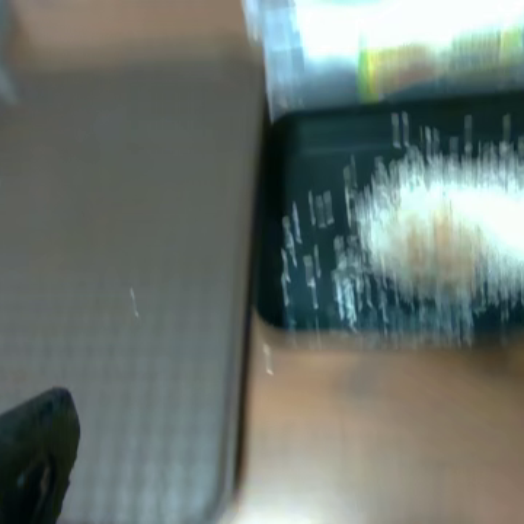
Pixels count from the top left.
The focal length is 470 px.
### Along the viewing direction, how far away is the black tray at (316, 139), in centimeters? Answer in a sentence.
Seen from the camera, the black tray at (316, 139) lies at a depth of 38.5 centimetres.

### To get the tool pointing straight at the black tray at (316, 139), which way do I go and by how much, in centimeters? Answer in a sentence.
Lining up the fingers on the black tray at (316, 139) means moving them 0.8 centimetres to the right and 0.1 centimetres up.

